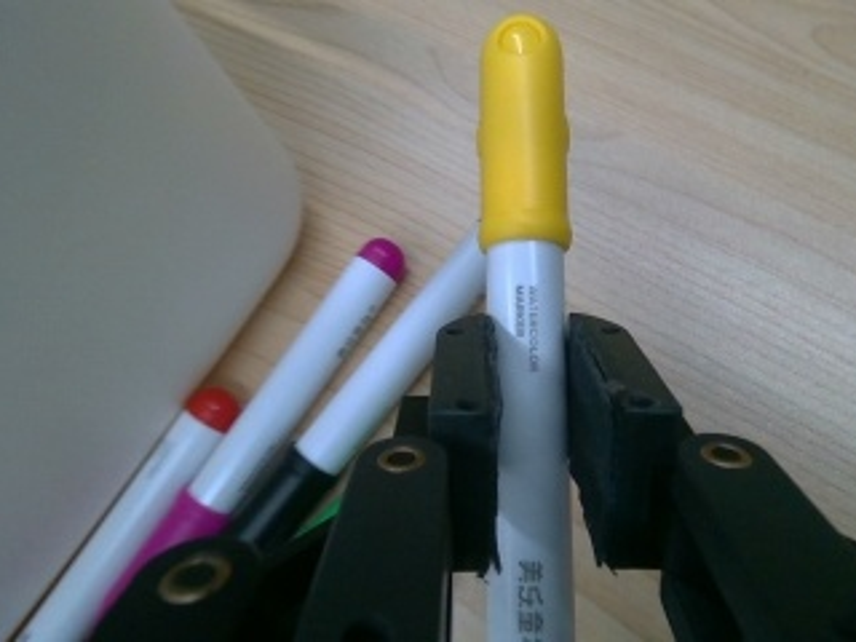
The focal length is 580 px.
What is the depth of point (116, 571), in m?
0.16
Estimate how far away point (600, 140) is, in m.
0.18
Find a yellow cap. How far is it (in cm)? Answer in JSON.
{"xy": [522, 127], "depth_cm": 9.9}
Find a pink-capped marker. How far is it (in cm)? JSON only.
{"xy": [196, 517], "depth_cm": 15.4}
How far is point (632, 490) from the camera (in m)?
0.07
